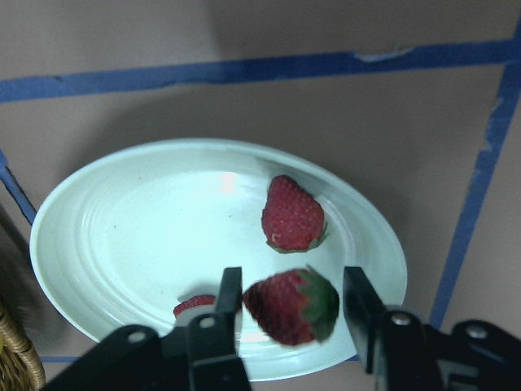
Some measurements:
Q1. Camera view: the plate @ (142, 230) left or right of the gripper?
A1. Pretty sure it's left.

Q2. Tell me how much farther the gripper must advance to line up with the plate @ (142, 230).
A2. It's 0.044 m.

